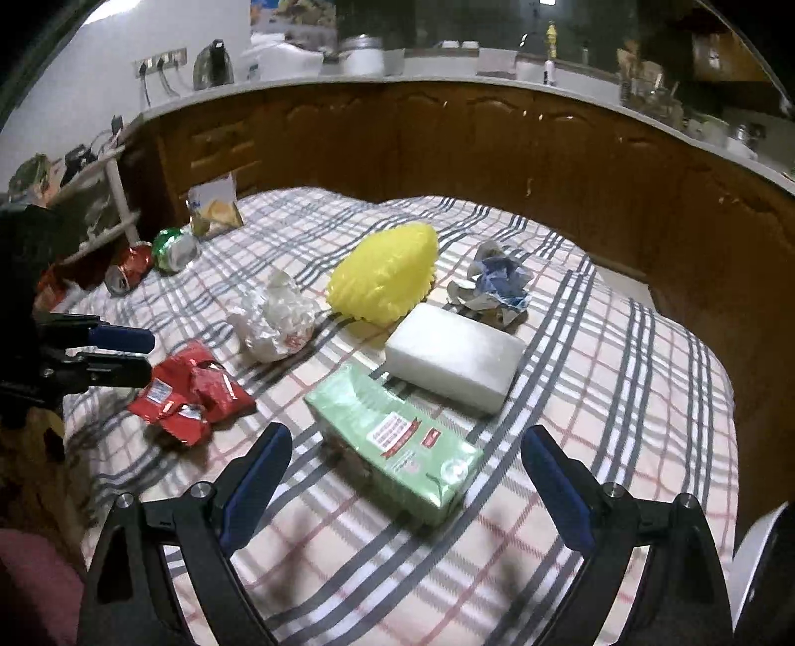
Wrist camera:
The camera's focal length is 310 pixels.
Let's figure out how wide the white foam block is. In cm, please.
Around 5.3 cm.
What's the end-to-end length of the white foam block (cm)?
Around 7.8 cm.
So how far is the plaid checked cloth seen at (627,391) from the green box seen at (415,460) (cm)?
Around 17.7 cm.
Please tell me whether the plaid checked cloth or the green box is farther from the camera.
The plaid checked cloth.
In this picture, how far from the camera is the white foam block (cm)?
Around 17.8 cm.
